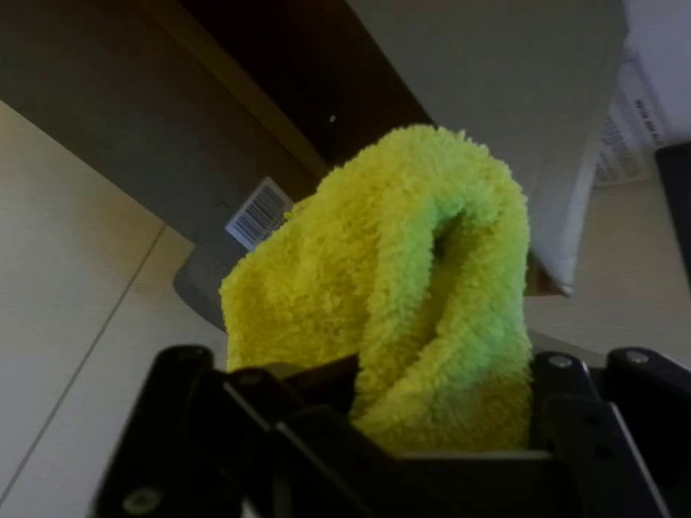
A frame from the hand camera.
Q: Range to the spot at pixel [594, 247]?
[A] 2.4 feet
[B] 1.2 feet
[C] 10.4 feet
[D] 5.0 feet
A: A
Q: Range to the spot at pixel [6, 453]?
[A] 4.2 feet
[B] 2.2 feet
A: A
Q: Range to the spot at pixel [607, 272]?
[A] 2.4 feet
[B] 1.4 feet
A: A
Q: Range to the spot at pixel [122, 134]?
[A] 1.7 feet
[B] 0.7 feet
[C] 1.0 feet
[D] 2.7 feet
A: A
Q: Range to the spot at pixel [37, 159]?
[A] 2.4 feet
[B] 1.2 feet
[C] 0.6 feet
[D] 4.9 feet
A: D
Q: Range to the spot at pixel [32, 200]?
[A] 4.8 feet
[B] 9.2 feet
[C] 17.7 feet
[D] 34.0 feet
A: A
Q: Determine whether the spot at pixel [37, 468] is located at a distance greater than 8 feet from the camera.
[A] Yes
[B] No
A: B
